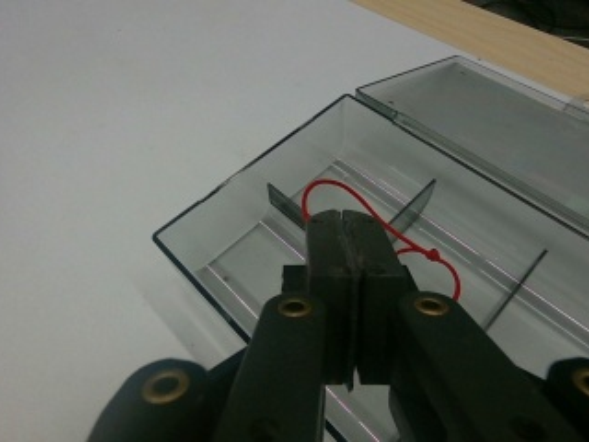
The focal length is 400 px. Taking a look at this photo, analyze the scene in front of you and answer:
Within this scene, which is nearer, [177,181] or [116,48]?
[177,181]

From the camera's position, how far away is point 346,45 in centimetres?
31.8

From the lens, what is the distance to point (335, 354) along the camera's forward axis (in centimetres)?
8.1

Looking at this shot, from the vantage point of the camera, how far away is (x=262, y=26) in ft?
1.118

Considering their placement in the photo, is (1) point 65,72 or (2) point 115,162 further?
(1) point 65,72

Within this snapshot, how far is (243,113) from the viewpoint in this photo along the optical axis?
27.8 centimetres

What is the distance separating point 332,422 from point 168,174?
17.0 cm

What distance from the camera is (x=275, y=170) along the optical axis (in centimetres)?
20.3

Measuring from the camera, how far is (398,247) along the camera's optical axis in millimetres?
206

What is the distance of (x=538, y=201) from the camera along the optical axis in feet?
0.546

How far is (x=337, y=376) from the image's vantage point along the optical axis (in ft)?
0.269

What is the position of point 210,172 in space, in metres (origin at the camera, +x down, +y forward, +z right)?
(-0.030, 0.248, -0.051)

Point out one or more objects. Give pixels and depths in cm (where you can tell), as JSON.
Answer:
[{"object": "red cord", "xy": [348, 192]}, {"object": "open box", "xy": [192, 242], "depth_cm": 18.8}]

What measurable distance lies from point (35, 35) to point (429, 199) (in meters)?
0.363

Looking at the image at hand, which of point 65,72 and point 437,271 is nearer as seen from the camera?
point 437,271

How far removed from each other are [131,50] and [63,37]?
0.072 meters

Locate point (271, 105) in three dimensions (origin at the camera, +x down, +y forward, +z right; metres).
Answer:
(-0.080, 0.280, -0.016)

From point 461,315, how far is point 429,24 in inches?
13.08
